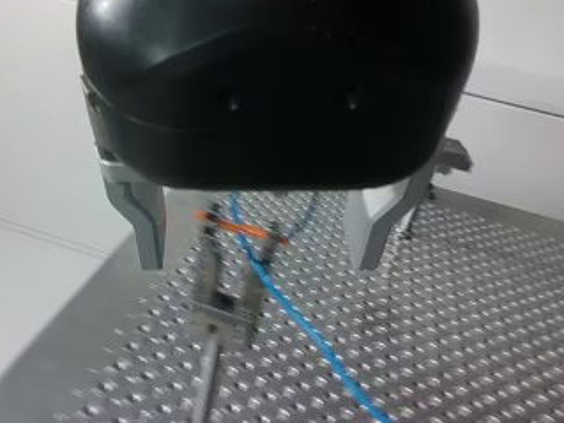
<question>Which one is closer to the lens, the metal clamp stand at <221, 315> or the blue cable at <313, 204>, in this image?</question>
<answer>metal clamp stand</answer>
